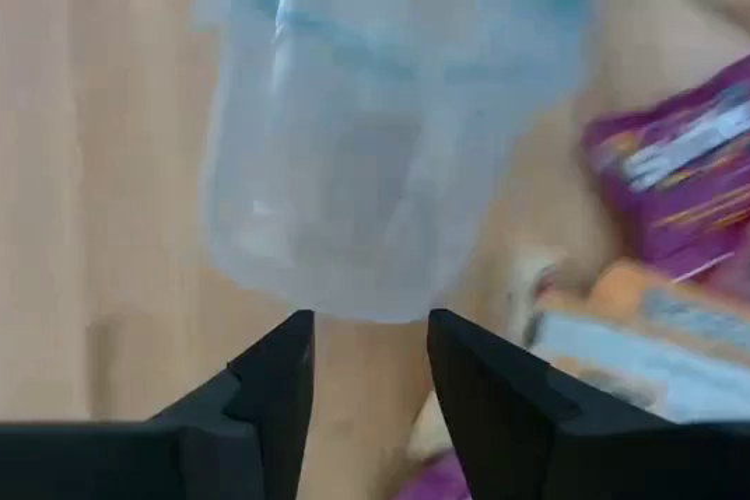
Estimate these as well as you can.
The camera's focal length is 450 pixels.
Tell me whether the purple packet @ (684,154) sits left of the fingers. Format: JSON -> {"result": false}
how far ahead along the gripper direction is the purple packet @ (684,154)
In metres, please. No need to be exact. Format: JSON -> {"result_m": 0.10}
